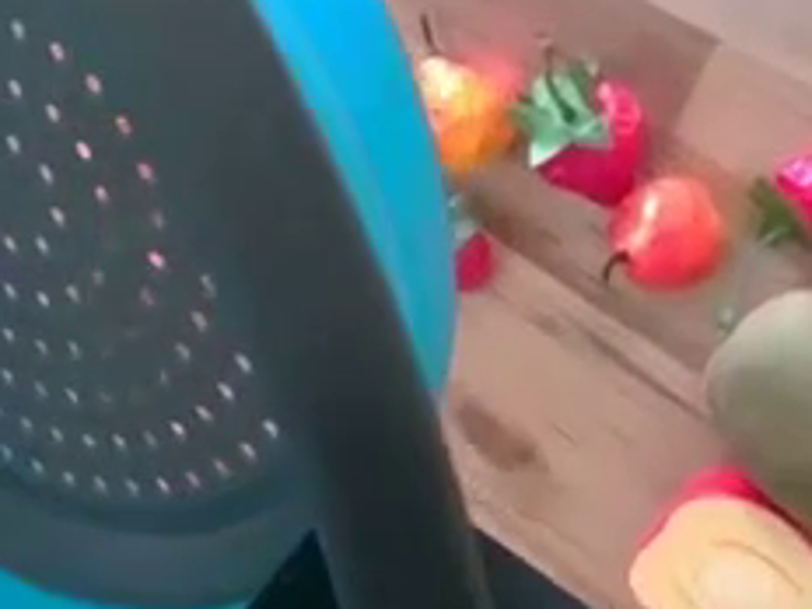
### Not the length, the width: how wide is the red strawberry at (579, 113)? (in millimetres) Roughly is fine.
Around 38 mm

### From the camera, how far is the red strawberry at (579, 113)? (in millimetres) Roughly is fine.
Around 310 mm

